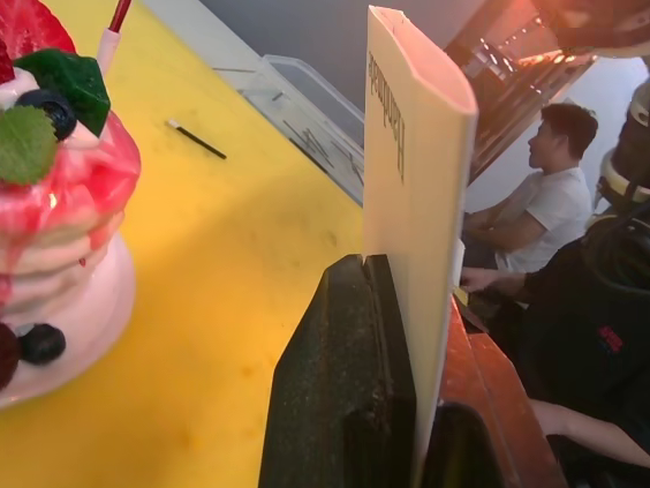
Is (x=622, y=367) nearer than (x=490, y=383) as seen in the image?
No

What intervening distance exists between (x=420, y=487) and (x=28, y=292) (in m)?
0.123

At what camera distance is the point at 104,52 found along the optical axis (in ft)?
0.487

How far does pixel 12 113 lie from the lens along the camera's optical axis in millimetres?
110

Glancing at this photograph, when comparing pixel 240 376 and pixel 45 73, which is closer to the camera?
pixel 45 73

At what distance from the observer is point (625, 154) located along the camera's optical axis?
0.292 meters

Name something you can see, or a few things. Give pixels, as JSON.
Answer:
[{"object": "seated person", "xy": [544, 208]}]

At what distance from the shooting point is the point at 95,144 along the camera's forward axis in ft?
0.444

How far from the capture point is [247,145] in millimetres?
388

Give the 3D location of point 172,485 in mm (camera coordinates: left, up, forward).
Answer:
(50, -79, 150)

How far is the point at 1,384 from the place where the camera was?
0.420ft

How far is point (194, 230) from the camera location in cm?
25.9

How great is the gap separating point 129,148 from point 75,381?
8.1 cm

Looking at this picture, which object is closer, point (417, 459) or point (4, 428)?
point (417, 459)

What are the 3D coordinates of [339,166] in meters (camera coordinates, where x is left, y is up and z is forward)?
(-0.016, 0.083, 0.486)

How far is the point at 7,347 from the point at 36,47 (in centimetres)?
8.7

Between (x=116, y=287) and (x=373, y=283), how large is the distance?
0.139m

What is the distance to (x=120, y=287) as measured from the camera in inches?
7.12
